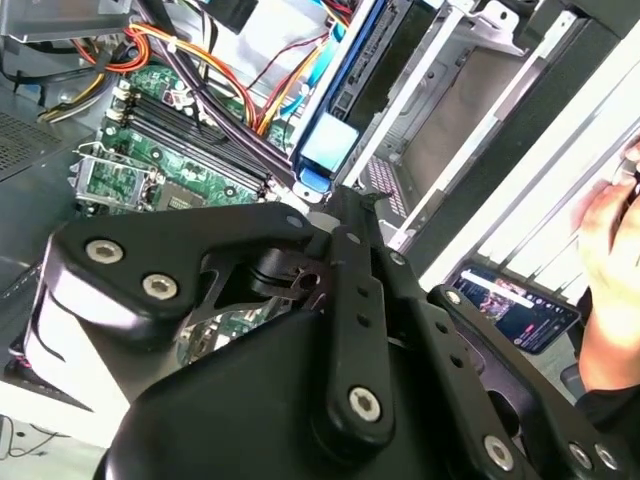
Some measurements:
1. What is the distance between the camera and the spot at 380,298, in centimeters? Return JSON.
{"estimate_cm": 9.4}
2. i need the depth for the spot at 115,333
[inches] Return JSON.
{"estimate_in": 2.7}
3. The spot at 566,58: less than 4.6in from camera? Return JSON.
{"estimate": false}
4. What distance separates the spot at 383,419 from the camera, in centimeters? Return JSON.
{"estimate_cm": 6.3}
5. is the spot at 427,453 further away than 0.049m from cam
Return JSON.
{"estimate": true}
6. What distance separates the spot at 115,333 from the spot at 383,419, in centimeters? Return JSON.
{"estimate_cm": 4.8}
